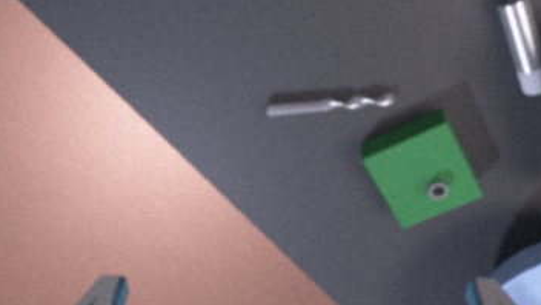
How far from the spot at pixel (219, 127) is the nut at (437, 193)? Reply in plain English.
Close to 16.1cm.
What's the distance to the box at (420, 164) from the camera position? Reply in plain English.
About 44.1cm from the camera.
whats closer to the camera the nut at (437, 193) or the spot at pixel (217, 199)
Reply in plain English.
The nut at (437, 193) is the nearer one.
Which object lies further away from the lens, the battery at (524, 42) or the spot at pixel (219, 127)? Reply in plain English.
the spot at pixel (219, 127)
Compute the depth of the spot at pixel (466, 11) in camera coordinates. Reply in plain English.
It's about 40.4cm away.
Any idea how far the spot at pixel (457, 100) is from the battery at (524, 42)? Reply in plain English.
About 6.2cm, straight-line.
does the camera sit more than 20cm from the spot at pixel (275, 99)
Reply YES or NO.
YES
